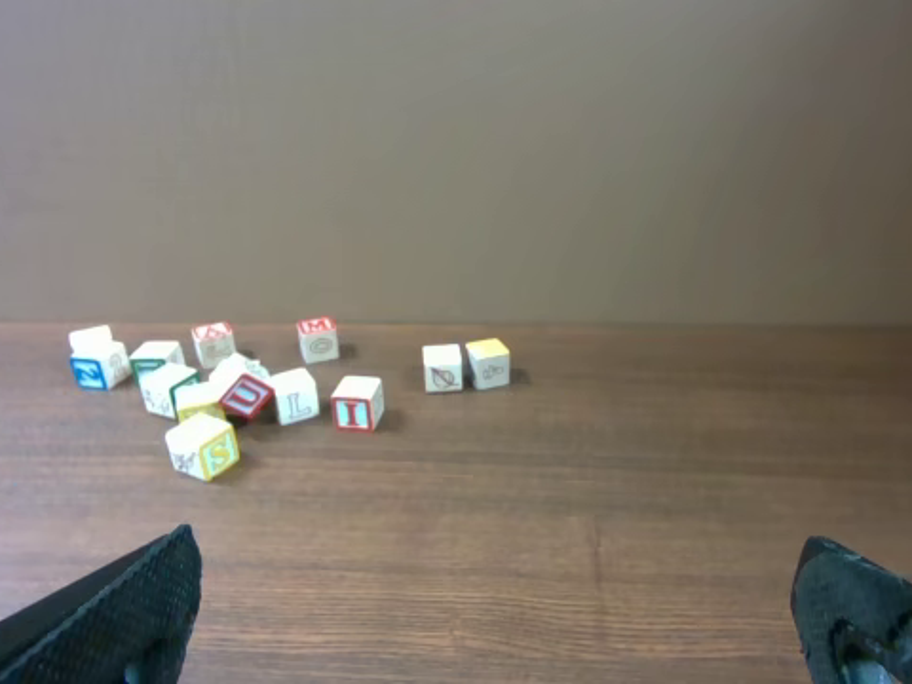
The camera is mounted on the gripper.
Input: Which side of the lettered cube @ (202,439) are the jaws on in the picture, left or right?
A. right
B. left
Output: A
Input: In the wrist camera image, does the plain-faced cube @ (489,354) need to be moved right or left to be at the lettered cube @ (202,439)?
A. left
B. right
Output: A
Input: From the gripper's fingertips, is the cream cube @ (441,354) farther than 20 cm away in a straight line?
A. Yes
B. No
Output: A
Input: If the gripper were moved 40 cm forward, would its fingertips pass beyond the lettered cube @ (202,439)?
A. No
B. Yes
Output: B
